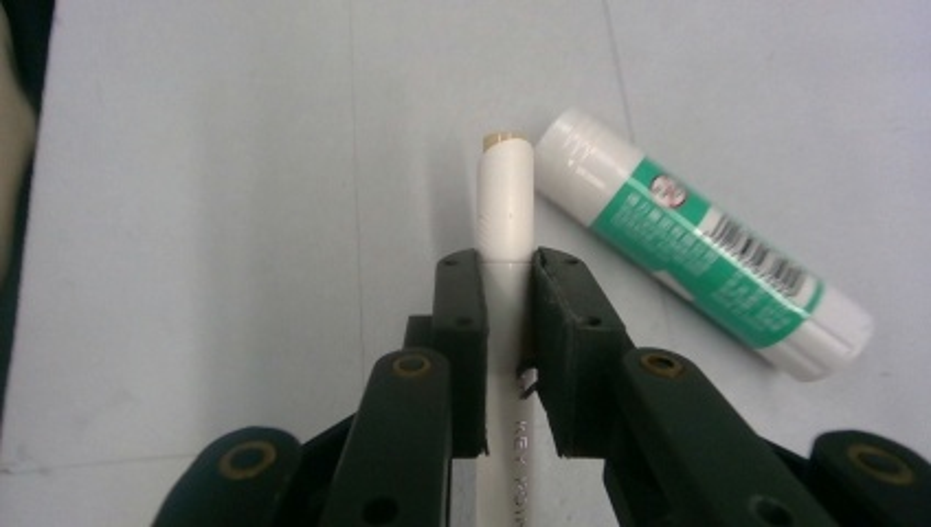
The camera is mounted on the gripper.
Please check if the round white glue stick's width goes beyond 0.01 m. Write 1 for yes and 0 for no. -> 1
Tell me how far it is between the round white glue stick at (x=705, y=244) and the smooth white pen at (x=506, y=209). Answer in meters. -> Roughly 0.062 m.
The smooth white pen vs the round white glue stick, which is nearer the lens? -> The smooth white pen.
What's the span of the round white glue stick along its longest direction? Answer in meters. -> Roughly 0.098 m.
